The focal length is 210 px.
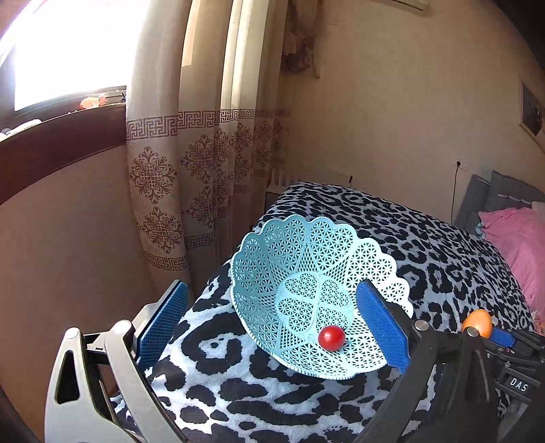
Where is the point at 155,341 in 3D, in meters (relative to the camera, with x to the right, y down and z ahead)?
(-0.049, 0.051, 0.070)

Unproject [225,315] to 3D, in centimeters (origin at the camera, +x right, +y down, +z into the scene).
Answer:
(-5.0, 10.1, 21.1)

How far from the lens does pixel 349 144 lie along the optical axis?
4.893 ft

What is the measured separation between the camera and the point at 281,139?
1596 mm

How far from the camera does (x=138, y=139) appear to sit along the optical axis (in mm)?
399

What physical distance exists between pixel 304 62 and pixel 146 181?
4.424ft

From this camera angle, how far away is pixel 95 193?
1.230ft

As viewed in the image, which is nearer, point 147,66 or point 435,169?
point 147,66

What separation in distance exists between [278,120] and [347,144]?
0.58 meters

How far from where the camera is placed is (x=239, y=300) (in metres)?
0.19

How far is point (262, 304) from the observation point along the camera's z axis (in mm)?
226

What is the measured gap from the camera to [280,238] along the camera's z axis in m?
0.28

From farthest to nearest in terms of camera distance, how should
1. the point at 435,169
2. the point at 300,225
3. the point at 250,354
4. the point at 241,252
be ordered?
the point at 435,169
the point at 300,225
the point at 241,252
the point at 250,354

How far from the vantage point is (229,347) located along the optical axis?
18.2 centimetres

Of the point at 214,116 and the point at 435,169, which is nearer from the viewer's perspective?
the point at 214,116

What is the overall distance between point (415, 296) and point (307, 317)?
0.19 metres

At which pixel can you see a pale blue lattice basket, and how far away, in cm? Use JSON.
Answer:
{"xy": [300, 258], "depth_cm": 29.0}

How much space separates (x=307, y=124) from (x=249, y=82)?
83.4 centimetres
